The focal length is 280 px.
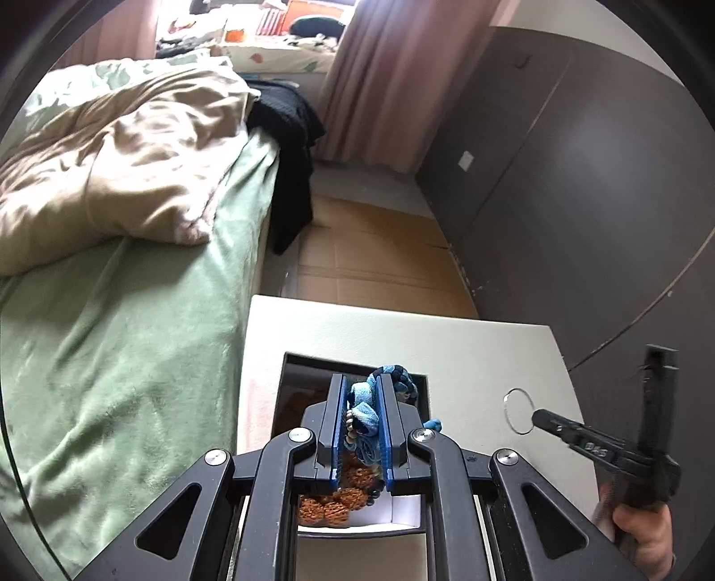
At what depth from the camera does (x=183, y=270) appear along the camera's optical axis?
246 millimetres

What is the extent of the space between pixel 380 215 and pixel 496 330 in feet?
3.292

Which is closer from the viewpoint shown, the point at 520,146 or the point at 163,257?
the point at 163,257

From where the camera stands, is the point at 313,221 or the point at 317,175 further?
the point at 317,175

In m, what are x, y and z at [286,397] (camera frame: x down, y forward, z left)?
(0.061, 0.184, 0.052)

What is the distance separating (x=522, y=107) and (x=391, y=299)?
3.131ft

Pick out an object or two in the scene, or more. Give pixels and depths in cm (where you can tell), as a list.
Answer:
- blue braided bracelet [364, 409]
- pale worktop [357, 331]: 27.0 cm

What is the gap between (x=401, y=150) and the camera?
134.3 cm

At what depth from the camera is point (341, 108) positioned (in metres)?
1.084

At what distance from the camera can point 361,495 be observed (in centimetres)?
15.7

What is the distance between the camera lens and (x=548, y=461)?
23.6 centimetres

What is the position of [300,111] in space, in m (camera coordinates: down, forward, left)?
(-0.687, 0.751, 0.203)

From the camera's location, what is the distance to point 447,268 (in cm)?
112.4

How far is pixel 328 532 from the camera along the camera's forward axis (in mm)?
121

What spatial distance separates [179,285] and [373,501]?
26.1cm

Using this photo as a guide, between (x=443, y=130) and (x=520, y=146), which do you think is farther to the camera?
(x=443, y=130)

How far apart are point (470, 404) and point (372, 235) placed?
3.078ft

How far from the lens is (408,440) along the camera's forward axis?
0.244 ft
